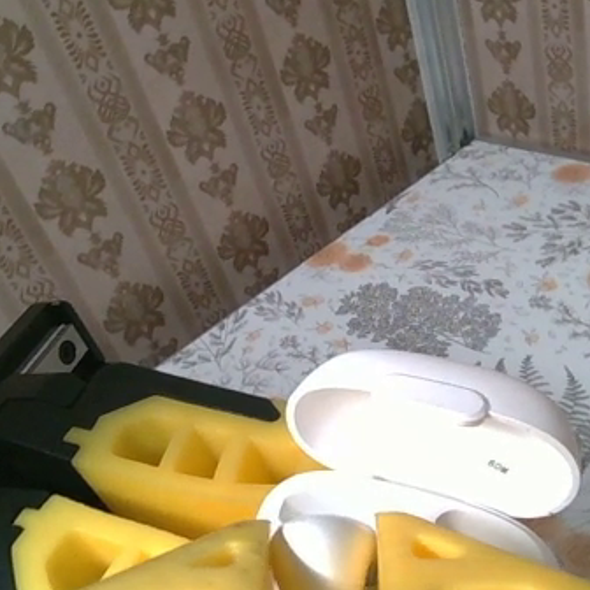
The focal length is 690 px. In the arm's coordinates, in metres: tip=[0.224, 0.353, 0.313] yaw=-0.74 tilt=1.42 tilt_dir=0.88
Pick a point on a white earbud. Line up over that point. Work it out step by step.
White earbud: at (318, 575)
Spot straight below the gripper: (322, 552)
Gap right in the image ≈ 0.000 m
Gap up in the image ≈ -0.004 m
Image right, in the arm's axes = (cos(yaw), sin(yaw)) = (cos(-0.74), sin(-0.74)) = (0.738, -0.674)
Image up, in the arm's axes = (-sin(yaw), cos(yaw)) = (0.674, 0.738)
Move = gap right · image right + gap up · image up = 0.000 · (0.738, -0.674) + (-0.004) · (0.674, 0.738) = (-0.003, -0.003) m
Goal = tip + move = (0.224, 0.353) + (-0.003, -0.003) = (0.221, 0.350) m
Distance to move = √((-0.003)² + (-0.003)²) = 0.004 m
Lined up before moving (within 0.02 m)? 0.004 < 0.02, so yes
